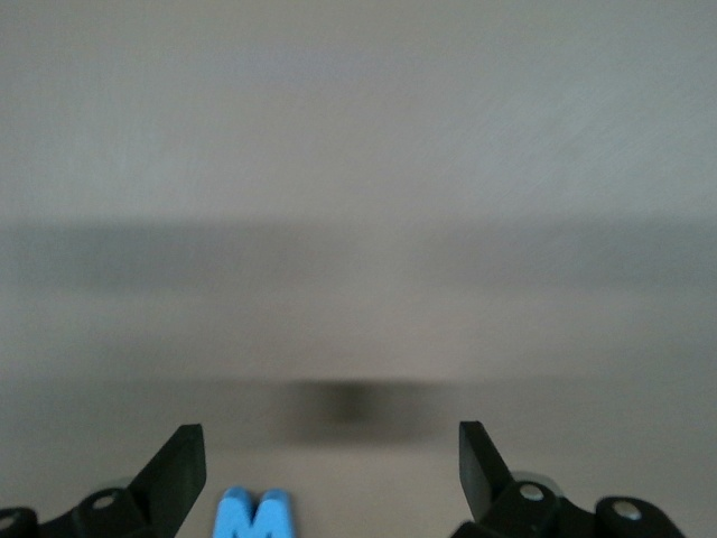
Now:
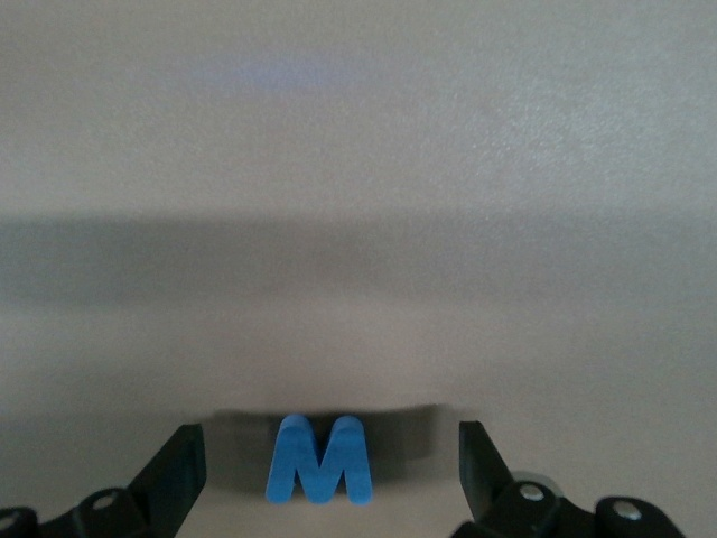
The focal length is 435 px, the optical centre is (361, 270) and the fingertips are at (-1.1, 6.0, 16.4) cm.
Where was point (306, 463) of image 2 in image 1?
[241, 526]
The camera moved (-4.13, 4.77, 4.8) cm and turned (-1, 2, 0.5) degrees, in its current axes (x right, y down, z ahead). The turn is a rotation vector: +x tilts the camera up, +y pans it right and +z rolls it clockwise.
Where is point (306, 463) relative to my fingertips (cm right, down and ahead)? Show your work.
In image 1: (241, 526)
Lens distortion: small
With the camera's turn undone = (241, 526) rotated by (1, -2, -0.5) degrees = (228, 520)
Parallax in x = 228 - 306 = -78 px
Pixels from centre = 228 - 361 = -133 px
Depth = (focal length · move right - pixels from centre · move ahead) / parallax = (435 · (-4.13) - (-133) · 4.8) / (-78) = (-1796.55 - (-638.4)) / (-78) = -1158.15 / (-78) = 14.8 cm
Right of the camera = (x - centre x) · depth / focal length = (306 - 361) · 14.8 / 435 = -1.9 cm
Down from the camera = (y - centre y) · depth / focal length = (463 - 270) · 14.8 / 435 = 6.6 cm
From the fingertips = (right, down, depth) - fingertips = (-1.9, 6.6, 14.8) - (-1.1, 6.0, 16.4) = (-0.8, 0.6, -1.6) cm
If I closed now, would that point be between the fingertips? yes
